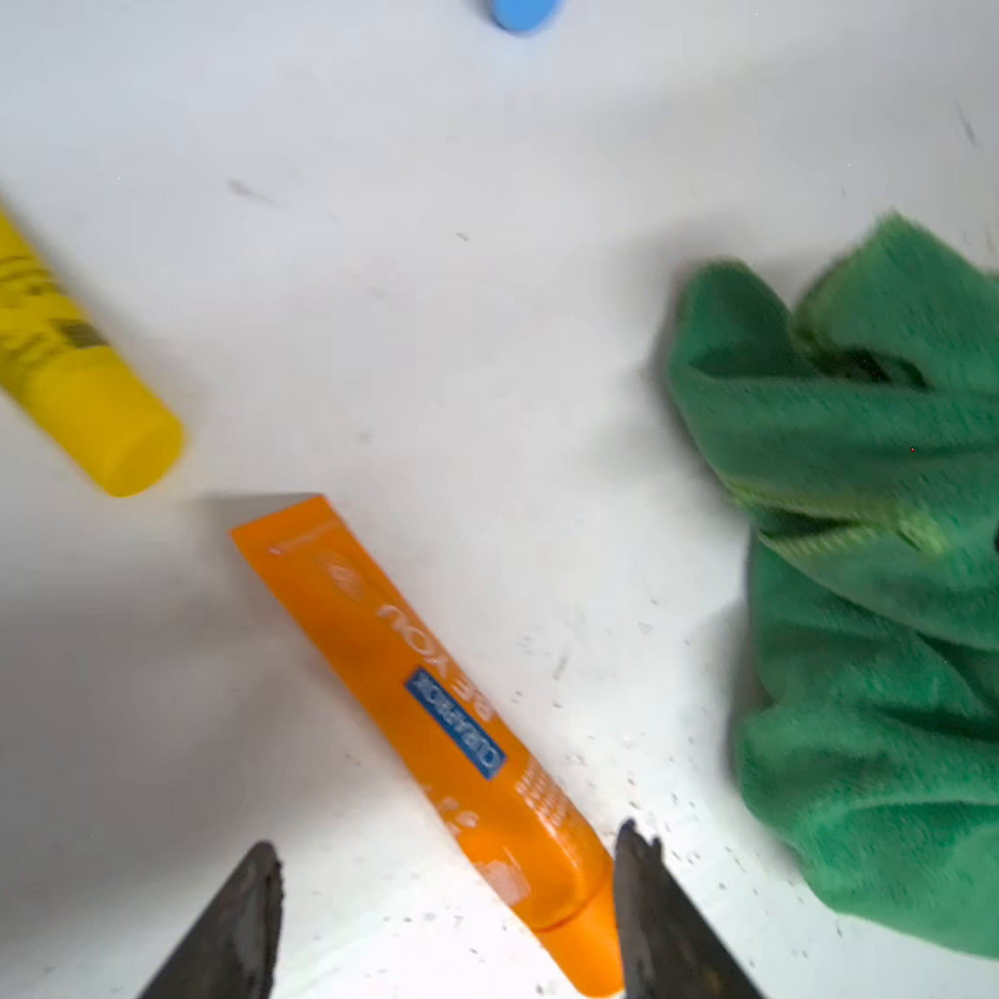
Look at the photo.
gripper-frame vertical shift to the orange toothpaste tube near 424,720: down 0.03 m
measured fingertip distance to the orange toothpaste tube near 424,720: 0.06 m
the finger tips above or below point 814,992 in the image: above
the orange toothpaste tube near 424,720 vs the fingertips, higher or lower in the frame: higher
